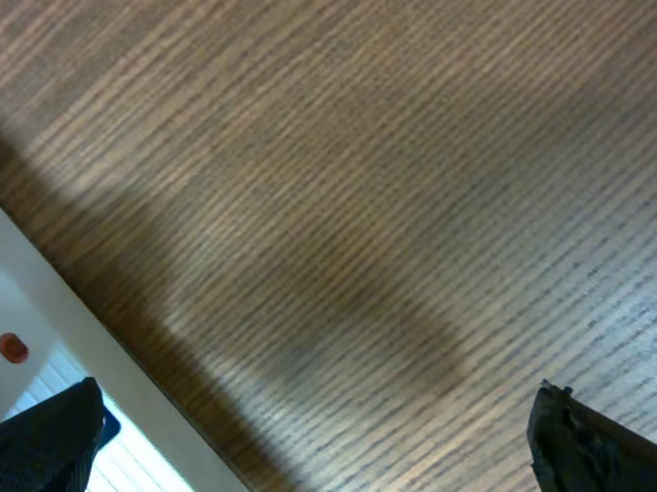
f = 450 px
what's the real distance pixel (97,320) to pixel (32,246)
Reply in plain English.
The direct distance between pixel (97,320) and pixel (32,246) works out to 1.1 inches.

For this image, determine the depth of pixel (420,458). Reply in plain English.
Along the camera's viewing axis, pixel (420,458) is 4.8 inches out.

Camera-to-pixel (386,330) range? Reply in plain English.
The camera is separated from pixel (386,330) by 4.7 inches.

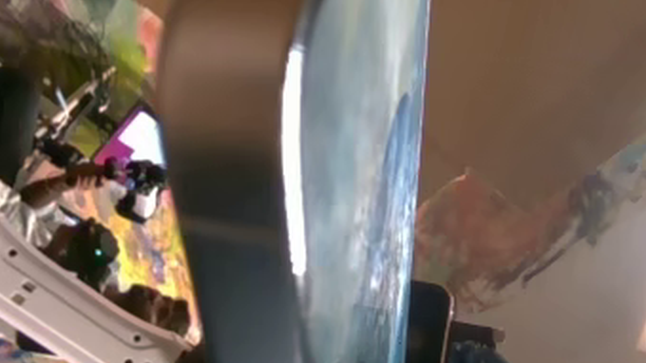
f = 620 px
what's the real distance pixel (432,318) to pixel (132,133)
Reply in plain English.
The direct distance between pixel (432,318) and pixel (132,133) works out to 95.1 inches.

For this image, determine the depth of pixel (19,143). Reply in plain English.
Along the camera's viewing axis, pixel (19,143) is 69.0 inches out.

Camera-to-pixel (170,82) range? Reply in plain English.
The camera is separated from pixel (170,82) by 1.9 inches.

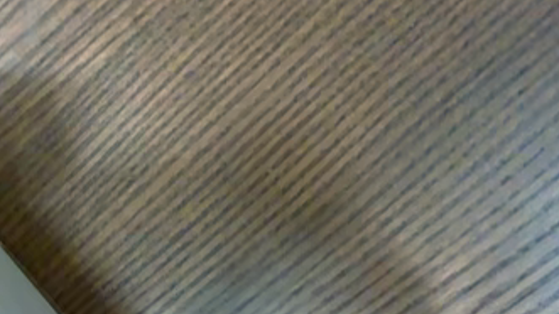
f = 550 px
what's the real distance pixel (499,26) to pixel (195,269)
Reply in plain English.
The direct distance between pixel (499,26) and pixel (195,269) works out to 3.1 inches.

For this image, determine the depth of pixel (120,2). Reply in plain English.
Along the camera's viewing axis, pixel (120,2) is 4.4 inches out.

Camera-to-pixel (260,76) range? Reply in plain English.
The camera is separated from pixel (260,76) by 4.4 inches.

